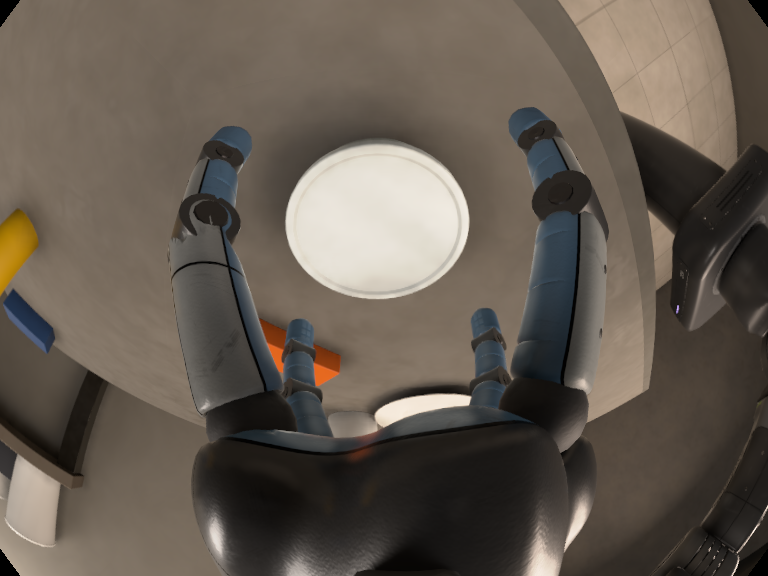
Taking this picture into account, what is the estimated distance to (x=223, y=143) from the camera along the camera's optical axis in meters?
0.078

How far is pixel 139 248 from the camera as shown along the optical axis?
0.201 meters

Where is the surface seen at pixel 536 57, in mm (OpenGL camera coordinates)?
(94, 142, -112)

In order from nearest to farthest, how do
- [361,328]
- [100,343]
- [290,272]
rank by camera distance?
[290,272] → [361,328] → [100,343]

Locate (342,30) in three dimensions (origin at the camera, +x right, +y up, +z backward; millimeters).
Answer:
(-23, 143, -107)

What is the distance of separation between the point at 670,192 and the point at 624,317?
235 mm

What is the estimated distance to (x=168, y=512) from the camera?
665mm

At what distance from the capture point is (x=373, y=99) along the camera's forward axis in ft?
0.456

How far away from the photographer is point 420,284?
199mm

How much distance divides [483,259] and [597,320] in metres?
0.194

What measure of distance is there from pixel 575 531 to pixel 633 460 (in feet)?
7.530

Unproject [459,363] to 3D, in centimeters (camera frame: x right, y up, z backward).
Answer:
(10.1, -10.1, -35.4)

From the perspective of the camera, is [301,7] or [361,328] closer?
[301,7]

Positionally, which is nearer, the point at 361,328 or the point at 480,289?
the point at 480,289

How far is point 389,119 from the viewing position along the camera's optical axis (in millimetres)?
148

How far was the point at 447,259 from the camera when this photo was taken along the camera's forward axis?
0.184 meters

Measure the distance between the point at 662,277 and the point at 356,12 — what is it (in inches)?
99.07

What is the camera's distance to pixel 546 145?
0.221ft

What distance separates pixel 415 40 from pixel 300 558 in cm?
19.9

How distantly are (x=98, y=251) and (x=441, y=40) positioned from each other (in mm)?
378

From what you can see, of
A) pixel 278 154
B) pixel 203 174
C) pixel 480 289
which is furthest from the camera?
pixel 480 289

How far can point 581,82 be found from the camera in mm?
118

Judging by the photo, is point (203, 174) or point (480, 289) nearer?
point (203, 174)
